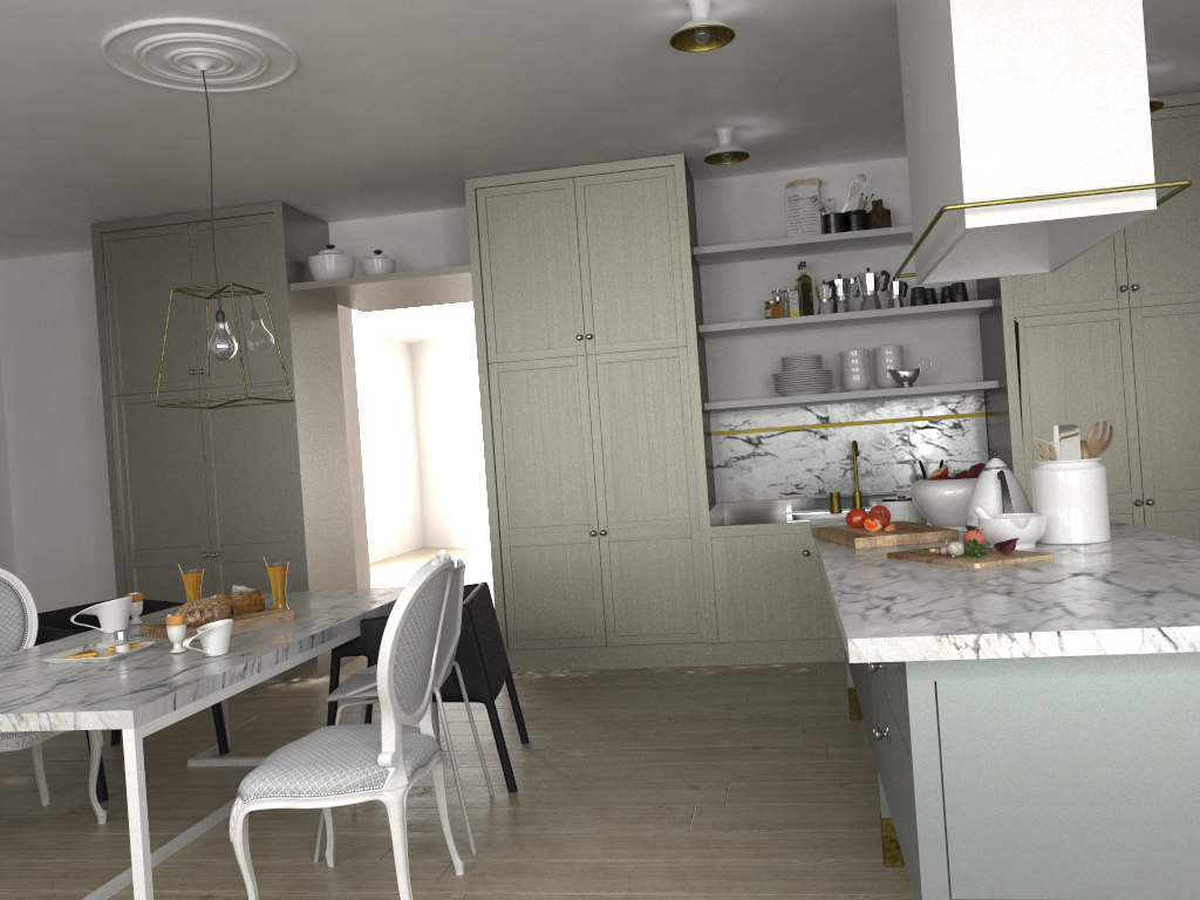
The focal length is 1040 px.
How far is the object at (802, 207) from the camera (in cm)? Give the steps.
Edge pixels: (803, 178), (803, 235)
Real size ~ 28.2 cm
Apparent size = 235 - 178 = 57 px
Depth = focal length * real size / apparent size = 1040 * 28.2 / 57 = 514.5 cm
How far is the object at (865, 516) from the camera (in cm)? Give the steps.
Edge pixels: (845, 518), (890, 516)
Real size ~ 13.0 cm
Apparent size = sqrt((890 - 845)**2 + (518 - 516)**2) = 45 px
Depth = focal length * real size / apparent size = 1040 * 13.0 / 45 = 300.4 cm
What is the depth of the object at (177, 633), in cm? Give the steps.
Edge pixels: (175, 613), (177, 653)
Real size ~ 10.5 cm
Apparent size = sqrt((177 - 175)**2 + (653 - 613)**2) = 40 px
Depth = focal length * real size / apparent size = 1040 * 10.5 / 40 = 273.0 cm
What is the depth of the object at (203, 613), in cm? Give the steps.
Edge pixels: (176, 613), (227, 598)
Real size ~ 15.8 cm
Apparent size = sqrt((227 - 176)**2 + (613 - 598)**2) = 53 px
Depth = focal length * real size / apparent size = 1040 * 15.8 / 53 = 310.0 cm
